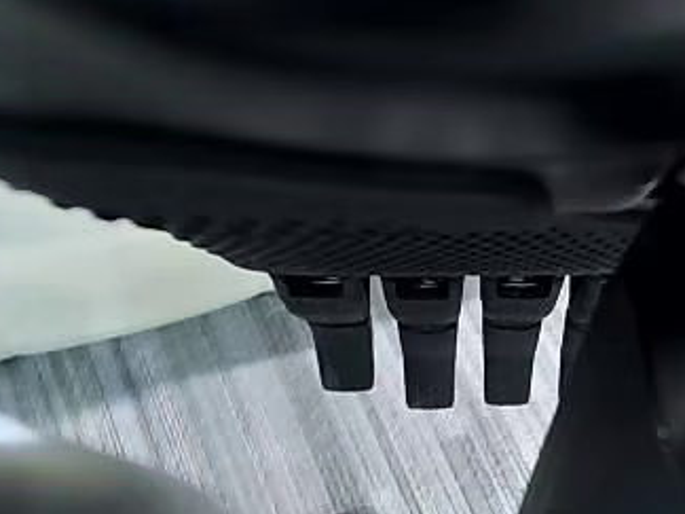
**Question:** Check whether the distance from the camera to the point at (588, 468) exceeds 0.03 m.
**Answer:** Yes.

